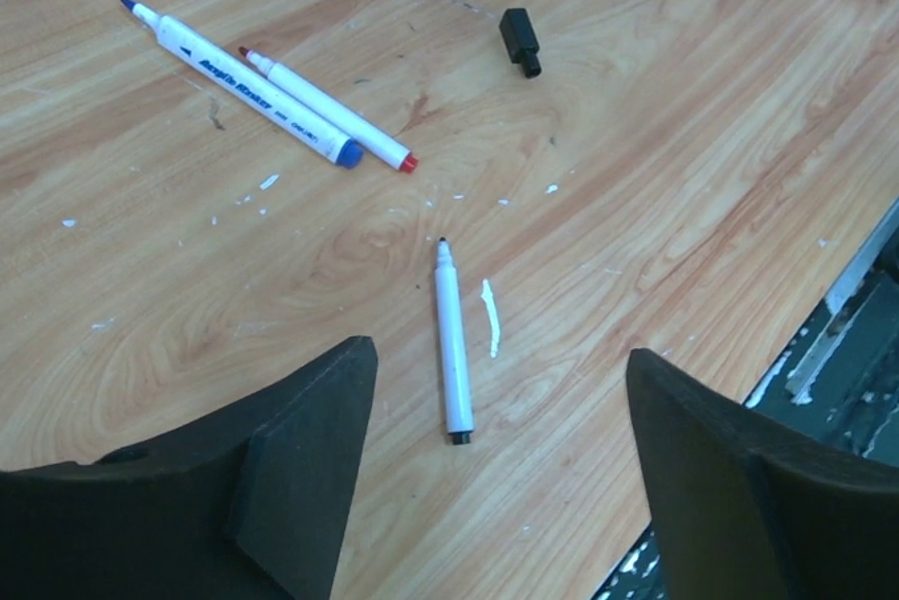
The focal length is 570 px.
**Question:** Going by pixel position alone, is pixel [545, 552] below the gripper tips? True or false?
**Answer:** true

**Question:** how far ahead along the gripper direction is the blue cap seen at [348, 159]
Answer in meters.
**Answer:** 0.111 meters

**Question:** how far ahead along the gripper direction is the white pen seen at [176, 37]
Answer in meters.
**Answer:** 0.138 meters

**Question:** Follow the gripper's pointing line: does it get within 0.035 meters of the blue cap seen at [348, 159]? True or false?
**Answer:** false

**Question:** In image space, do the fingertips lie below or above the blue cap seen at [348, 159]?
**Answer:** below

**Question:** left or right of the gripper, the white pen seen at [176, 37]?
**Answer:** left

